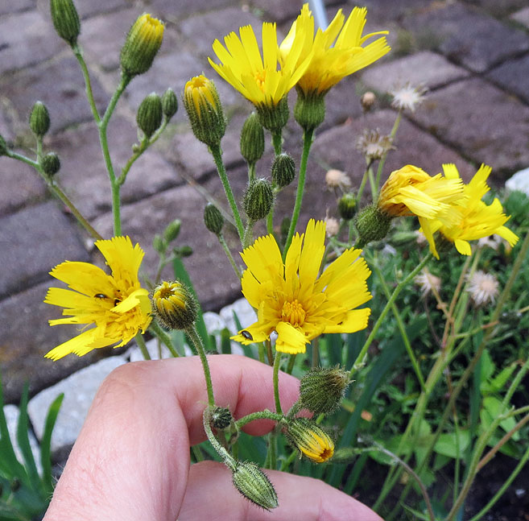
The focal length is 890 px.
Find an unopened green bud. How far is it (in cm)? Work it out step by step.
Position in the image: (204, 110)
Edges: (196, 76), (214, 146)
Span in pixels = √((214 - 196)² + (146 - 76)²) = 72 px
Real span ≈ 1.8 cm
Distance from the camera = focal length × real span / span in pixels = 890 × 1.8 / 72 = 22.2 cm
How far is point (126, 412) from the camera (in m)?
0.227
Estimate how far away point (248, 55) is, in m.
0.224
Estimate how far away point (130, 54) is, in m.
0.247
